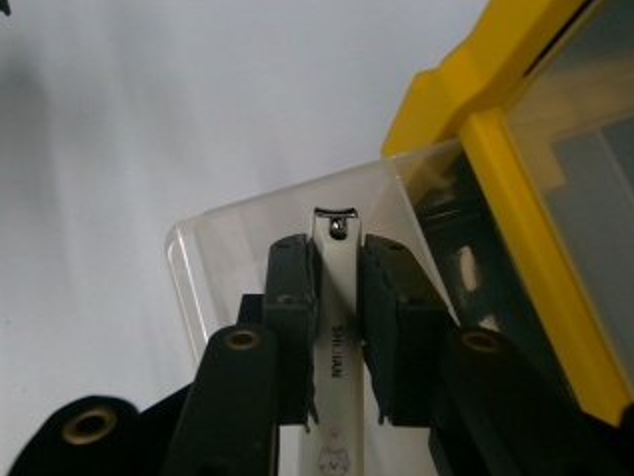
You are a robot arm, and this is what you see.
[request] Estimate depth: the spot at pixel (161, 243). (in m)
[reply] About 0.235 meters
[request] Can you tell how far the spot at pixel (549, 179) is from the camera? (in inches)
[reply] About 4.9 inches
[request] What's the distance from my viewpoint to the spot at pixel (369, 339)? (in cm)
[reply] About 8.4 centimeters
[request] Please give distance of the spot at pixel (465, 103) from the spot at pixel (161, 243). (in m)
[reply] About 0.173 meters
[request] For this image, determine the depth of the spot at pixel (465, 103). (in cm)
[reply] About 12.6 centimeters
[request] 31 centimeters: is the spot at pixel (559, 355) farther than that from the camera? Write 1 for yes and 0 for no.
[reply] 0
